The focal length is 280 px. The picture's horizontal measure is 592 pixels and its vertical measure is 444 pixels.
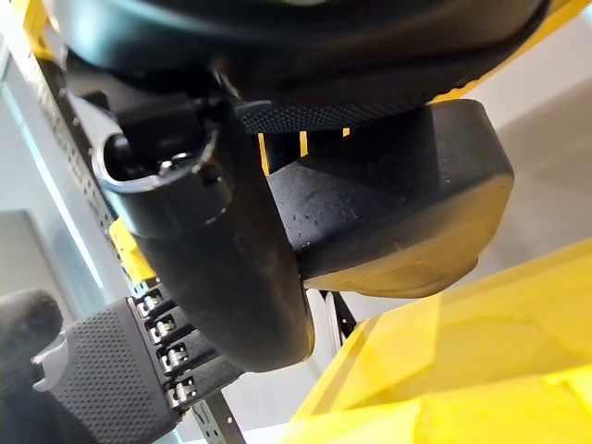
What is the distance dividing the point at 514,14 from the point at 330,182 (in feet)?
0.175

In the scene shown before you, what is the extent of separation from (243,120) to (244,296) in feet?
0.136

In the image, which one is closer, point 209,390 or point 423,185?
point 423,185

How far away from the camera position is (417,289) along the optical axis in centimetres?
10.7

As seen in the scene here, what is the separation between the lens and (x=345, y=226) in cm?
8.1

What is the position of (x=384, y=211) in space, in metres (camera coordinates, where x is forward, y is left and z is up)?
(0.076, -0.025, 0.005)

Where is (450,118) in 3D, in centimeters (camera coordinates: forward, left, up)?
(7.3, -4.1, 2.9)

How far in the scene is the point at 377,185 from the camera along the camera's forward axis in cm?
7.9

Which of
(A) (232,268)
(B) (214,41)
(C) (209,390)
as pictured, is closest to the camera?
(B) (214,41)

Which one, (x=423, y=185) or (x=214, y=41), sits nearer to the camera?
(x=214, y=41)

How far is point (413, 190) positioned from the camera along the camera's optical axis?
73mm

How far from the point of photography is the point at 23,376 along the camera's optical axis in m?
0.138

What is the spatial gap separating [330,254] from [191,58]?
0.188 feet

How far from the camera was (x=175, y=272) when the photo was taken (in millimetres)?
63

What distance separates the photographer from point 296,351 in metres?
0.089

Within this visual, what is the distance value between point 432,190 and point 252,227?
4.6 cm

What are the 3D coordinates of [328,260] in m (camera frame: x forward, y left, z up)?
(0.082, -0.010, -0.009)

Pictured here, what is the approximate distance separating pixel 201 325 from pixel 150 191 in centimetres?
4.0

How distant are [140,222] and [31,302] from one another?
0.078 meters

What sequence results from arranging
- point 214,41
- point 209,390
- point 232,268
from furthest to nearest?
point 209,390 > point 232,268 > point 214,41

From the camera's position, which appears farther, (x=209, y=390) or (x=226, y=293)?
(x=209, y=390)

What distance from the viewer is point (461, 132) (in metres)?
0.072

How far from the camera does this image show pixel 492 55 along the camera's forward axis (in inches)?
2.07
